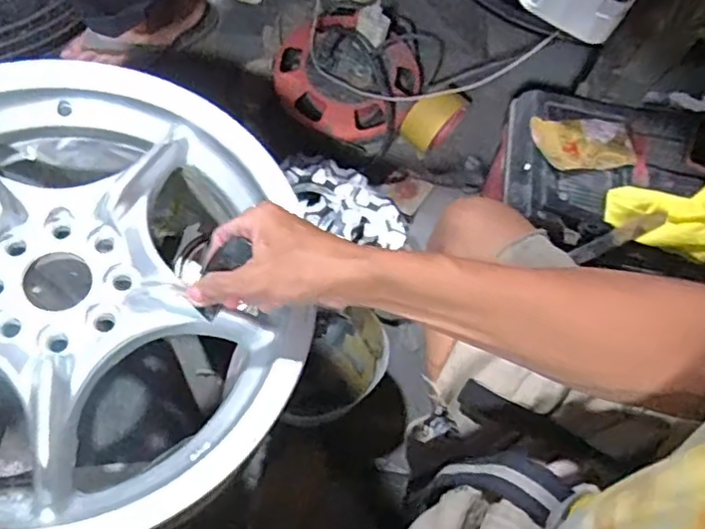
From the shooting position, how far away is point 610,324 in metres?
0.40

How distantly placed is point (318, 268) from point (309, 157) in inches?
18.15

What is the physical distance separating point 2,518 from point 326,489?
406 mm

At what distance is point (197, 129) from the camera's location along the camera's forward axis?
569mm

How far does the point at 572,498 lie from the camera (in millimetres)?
466

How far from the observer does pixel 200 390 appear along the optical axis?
78.0cm

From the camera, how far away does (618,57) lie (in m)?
0.74

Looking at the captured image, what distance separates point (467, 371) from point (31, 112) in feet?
1.52

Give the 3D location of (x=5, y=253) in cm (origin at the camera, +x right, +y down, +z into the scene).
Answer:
(-28.8, -0.9, 49.8)

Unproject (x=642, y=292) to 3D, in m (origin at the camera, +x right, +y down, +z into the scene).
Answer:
(0.175, 0.017, 0.404)

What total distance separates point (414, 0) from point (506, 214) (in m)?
0.51

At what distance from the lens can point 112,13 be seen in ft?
2.34

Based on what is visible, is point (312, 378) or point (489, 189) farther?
point (489, 189)

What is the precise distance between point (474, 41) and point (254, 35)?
344mm

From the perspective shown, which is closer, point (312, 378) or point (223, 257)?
point (223, 257)

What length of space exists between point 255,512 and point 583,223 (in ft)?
1.60

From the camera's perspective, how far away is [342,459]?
2.514 ft

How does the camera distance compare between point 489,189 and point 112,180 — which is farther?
point 489,189

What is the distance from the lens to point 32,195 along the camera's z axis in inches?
20.05

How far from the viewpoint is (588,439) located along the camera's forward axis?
1.638 feet

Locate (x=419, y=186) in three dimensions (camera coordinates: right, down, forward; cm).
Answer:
(9.2, -11.1, 91.2)

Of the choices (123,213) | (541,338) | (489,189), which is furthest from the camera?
(489,189)

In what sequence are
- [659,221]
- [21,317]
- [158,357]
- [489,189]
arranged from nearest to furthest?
1. [21,317]
2. [158,357]
3. [659,221]
4. [489,189]
